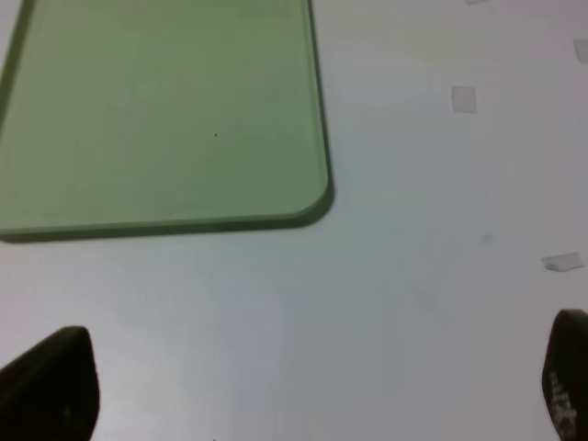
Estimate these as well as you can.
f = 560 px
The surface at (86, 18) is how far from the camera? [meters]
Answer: 0.529
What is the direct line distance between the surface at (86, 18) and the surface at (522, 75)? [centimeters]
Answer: 40.1
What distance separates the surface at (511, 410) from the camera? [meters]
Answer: 0.348
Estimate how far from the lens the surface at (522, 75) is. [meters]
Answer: 0.495
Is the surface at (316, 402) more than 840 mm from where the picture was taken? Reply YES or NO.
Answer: NO
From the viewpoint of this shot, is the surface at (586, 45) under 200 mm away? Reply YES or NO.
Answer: NO
